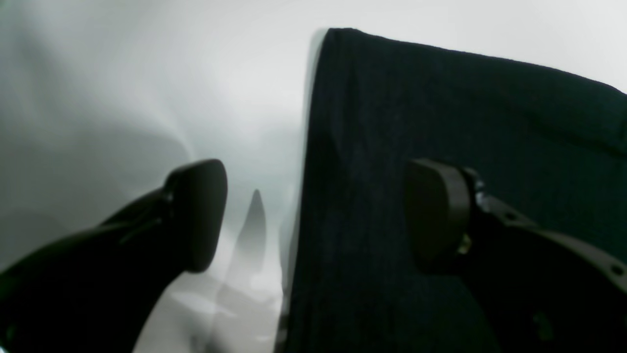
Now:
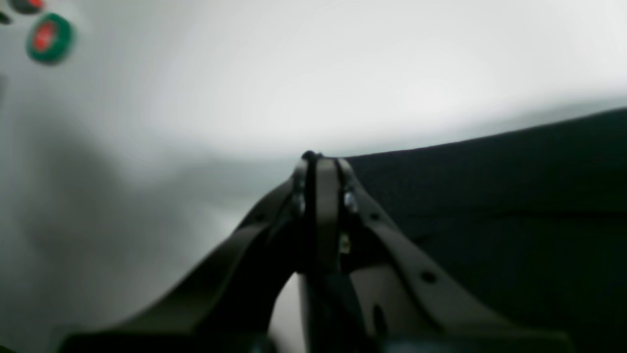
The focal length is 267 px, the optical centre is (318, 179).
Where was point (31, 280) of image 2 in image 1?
out of view
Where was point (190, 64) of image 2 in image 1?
[146, 65]
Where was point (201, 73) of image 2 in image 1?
[161, 84]
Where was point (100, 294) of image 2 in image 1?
out of view
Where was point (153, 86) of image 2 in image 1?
[77, 76]
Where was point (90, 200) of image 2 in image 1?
out of view
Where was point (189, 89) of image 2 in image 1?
[136, 102]
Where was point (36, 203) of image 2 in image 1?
out of view
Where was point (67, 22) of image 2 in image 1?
out of view
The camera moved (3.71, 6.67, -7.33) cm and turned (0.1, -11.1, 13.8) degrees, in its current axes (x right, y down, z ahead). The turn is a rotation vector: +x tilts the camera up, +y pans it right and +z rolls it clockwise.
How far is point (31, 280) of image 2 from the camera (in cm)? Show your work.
Match in image 1: out of view, so can't triangulate
Estimated depth ≈ 30.4 cm
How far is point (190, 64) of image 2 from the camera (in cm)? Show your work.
Match in image 1: (146, 65)
Lens distortion: small
Without the rotation = (146, 65) rotated by (-0.1, 11.1, -13.8) degrees = (193, 111)
Parallax in y = 111 - 64 = 47 px
Pixels from centre = 111 - 179 = -68 px
Depth = (focal length * move down - pixels from centre * move ahead) / parallax = (267 * 6.67 - (-68) * (-7.33)) / 47 = (1780.89 - 498.44) / 47 = 1282.45 / 47 = 27.3 cm
